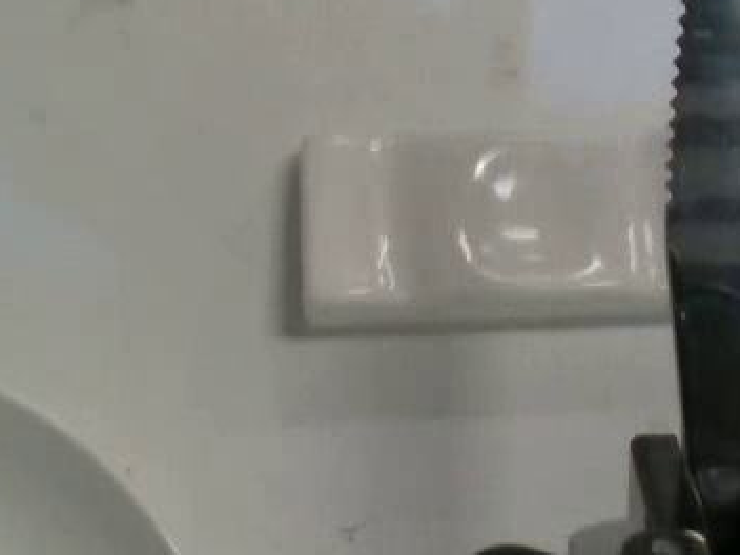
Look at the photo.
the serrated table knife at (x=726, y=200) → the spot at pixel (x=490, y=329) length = 12.9 centimetres.
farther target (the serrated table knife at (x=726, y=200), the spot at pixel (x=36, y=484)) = The spot at pixel (x=36, y=484).
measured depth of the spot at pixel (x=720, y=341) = 16.4 centimetres.
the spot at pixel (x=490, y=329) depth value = 28.6 centimetres.
